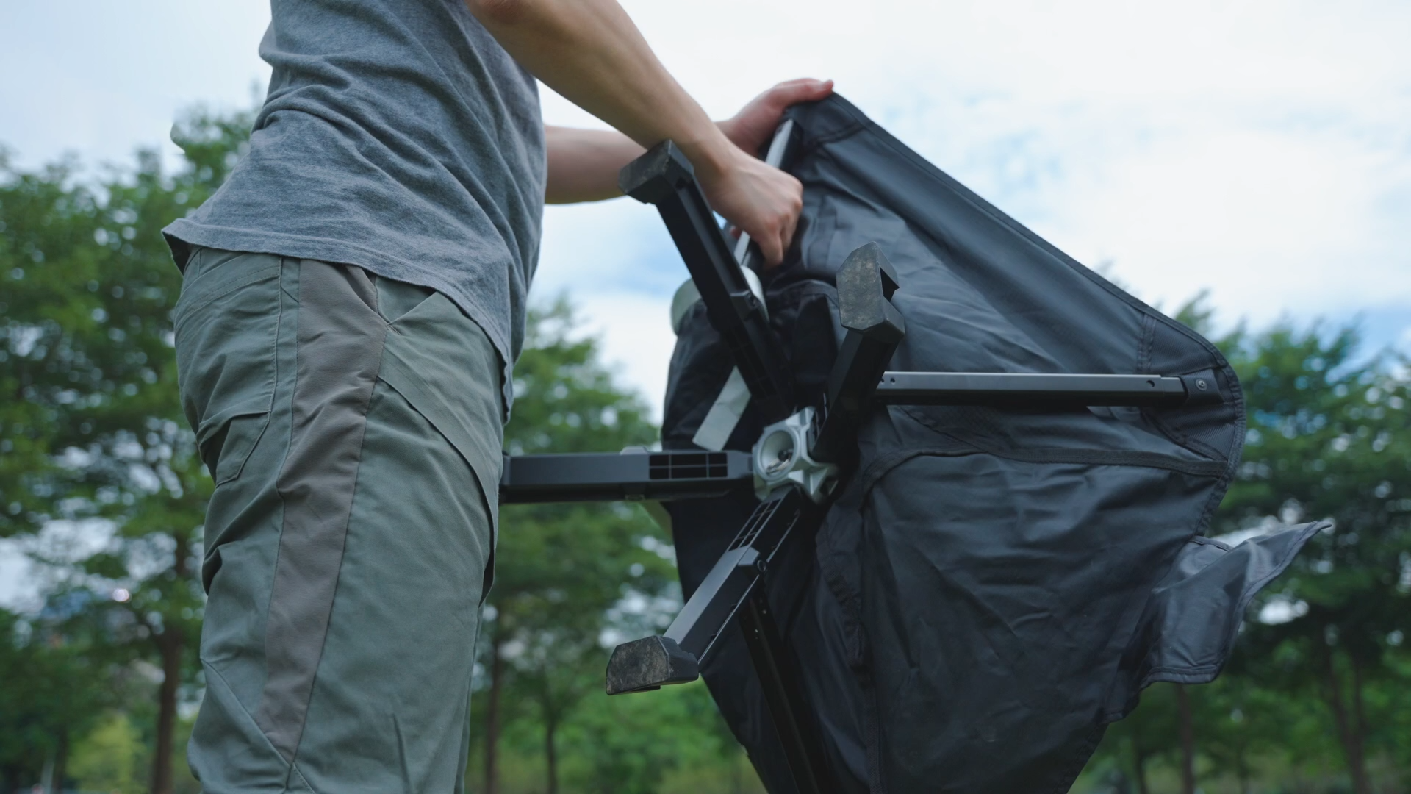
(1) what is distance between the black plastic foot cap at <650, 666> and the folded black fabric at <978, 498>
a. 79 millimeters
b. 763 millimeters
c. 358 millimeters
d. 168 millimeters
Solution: c
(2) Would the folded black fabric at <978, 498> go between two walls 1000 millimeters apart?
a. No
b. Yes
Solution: b
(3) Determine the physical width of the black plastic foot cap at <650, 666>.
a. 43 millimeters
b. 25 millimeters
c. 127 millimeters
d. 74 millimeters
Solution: a
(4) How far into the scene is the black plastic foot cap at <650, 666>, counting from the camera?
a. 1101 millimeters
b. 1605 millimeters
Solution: a
